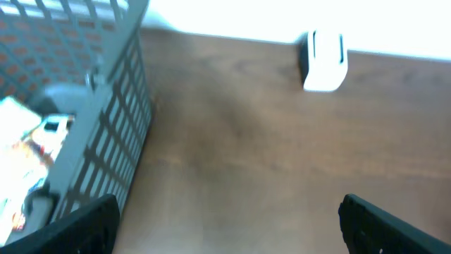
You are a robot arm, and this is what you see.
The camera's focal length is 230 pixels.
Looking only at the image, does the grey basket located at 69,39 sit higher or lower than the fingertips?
Higher.
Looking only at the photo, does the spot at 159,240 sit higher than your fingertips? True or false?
False.
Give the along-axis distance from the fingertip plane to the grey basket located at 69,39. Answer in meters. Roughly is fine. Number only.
0.30
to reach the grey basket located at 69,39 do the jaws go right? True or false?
False.
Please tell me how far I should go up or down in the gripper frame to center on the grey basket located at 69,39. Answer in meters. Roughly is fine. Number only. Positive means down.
-0.04
